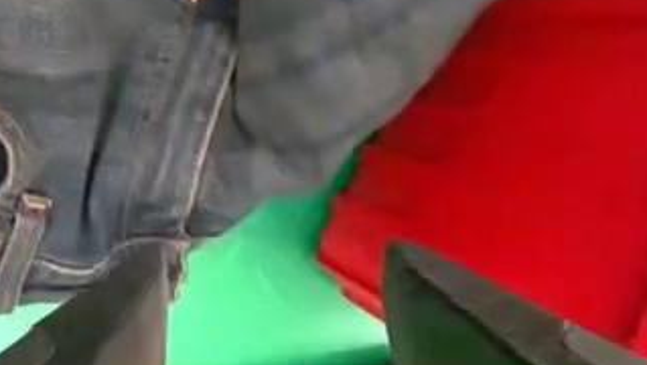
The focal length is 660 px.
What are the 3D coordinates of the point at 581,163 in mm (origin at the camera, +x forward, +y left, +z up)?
(288, -102, 8)

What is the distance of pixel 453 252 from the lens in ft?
1.050

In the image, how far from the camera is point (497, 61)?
35.0cm

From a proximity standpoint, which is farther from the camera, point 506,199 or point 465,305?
point 506,199

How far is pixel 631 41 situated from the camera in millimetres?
296

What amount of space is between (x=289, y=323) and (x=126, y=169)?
176 mm

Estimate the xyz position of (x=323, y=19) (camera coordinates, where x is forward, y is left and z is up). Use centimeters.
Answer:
(27.5, 0.1, 6.7)

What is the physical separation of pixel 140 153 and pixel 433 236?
147 millimetres

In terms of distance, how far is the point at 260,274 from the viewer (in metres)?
0.387

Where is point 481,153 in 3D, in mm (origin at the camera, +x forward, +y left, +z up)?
(332, -73, 14)

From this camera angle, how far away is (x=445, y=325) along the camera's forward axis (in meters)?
0.086

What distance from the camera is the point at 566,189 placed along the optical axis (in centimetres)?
28.8

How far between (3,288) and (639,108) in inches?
10.34

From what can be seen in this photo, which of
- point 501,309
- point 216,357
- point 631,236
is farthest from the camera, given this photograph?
point 216,357

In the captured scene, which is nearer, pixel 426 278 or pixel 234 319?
pixel 426 278

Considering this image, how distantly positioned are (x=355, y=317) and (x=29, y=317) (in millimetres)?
221

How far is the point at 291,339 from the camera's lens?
0.415 meters

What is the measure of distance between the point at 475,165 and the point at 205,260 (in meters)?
0.147

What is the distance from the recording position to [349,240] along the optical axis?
38.6cm

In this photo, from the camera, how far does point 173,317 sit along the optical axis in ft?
1.156

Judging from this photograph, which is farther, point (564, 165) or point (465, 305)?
point (564, 165)

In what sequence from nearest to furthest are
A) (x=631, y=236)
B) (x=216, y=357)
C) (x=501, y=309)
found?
1. (x=501, y=309)
2. (x=631, y=236)
3. (x=216, y=357)

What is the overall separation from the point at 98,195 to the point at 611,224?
20.1cm
